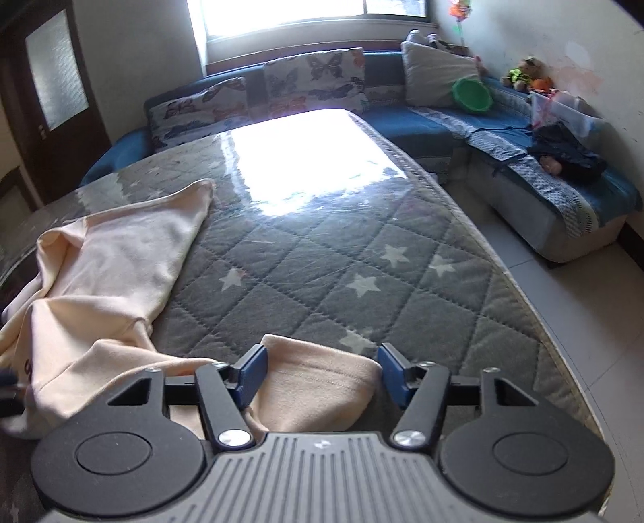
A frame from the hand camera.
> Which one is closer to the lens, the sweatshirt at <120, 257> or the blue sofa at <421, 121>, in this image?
the sweatshirt
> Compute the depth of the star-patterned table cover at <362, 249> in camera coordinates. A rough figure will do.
around 0.2 metres
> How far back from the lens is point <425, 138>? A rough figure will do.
around 1.3 metres
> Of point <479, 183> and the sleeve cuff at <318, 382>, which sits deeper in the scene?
point <479, 183>
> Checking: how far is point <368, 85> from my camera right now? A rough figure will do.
around 1.6 metres
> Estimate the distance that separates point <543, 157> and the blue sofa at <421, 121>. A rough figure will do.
around 0.7 metres
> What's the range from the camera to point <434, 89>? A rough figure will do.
around 1.5 metres
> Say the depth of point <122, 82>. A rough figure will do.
around 1.3 metres
